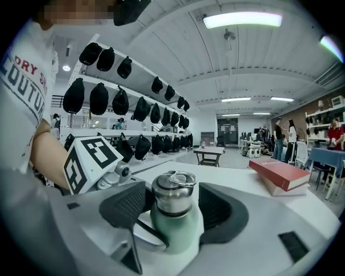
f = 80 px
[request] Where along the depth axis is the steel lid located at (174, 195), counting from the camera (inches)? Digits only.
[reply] 2.9
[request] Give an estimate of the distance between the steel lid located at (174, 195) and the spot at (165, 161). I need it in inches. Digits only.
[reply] 45.6
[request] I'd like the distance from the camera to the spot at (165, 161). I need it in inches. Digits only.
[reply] 46.8
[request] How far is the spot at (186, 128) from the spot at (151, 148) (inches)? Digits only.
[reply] 39.3
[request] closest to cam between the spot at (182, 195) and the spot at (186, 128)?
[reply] spot at (182, 195)
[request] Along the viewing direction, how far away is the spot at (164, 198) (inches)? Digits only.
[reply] 2.9
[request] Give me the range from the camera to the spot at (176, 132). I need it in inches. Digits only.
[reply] 73.7
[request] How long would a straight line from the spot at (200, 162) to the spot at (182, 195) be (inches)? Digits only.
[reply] 81.8
